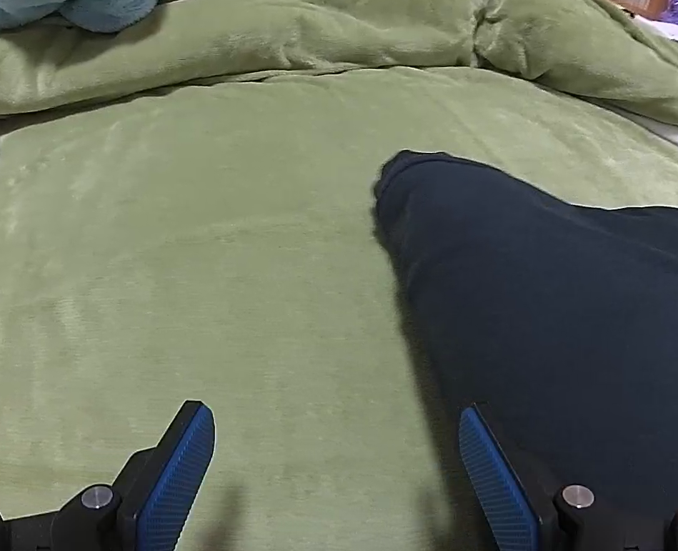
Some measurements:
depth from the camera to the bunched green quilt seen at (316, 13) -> roughly 437 millimetres
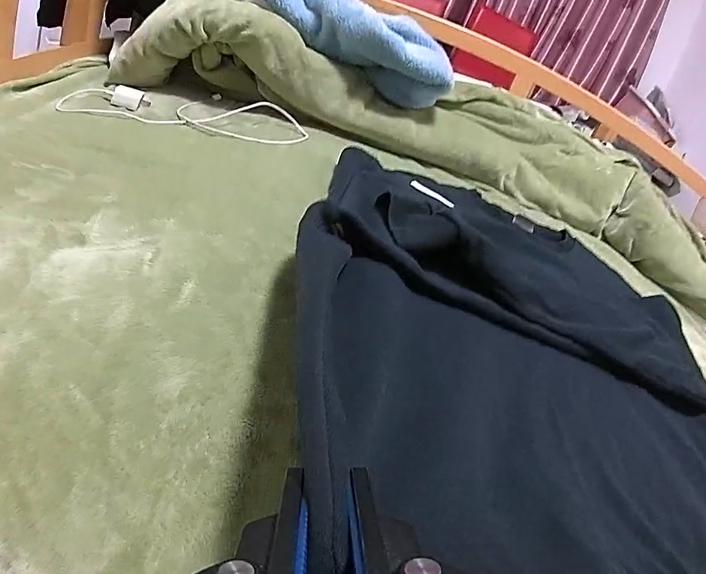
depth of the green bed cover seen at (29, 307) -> roughly 223 millimetres
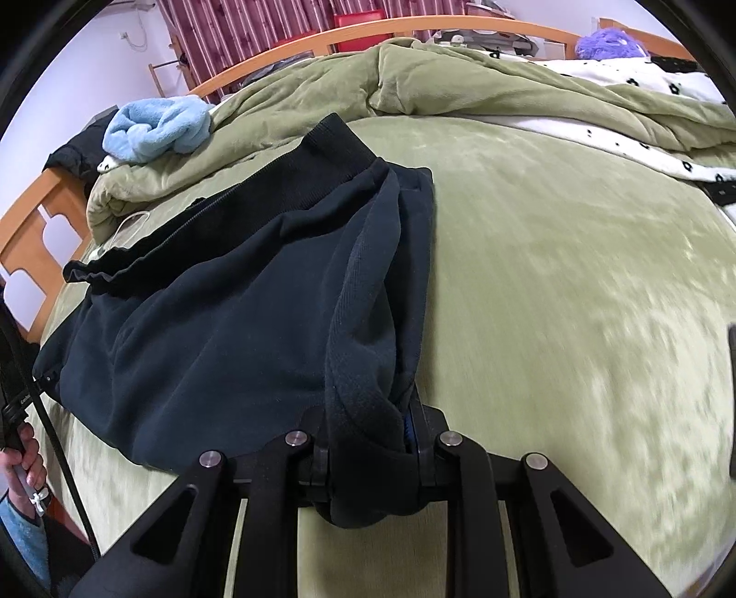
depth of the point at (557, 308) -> roughly 158 millimetres
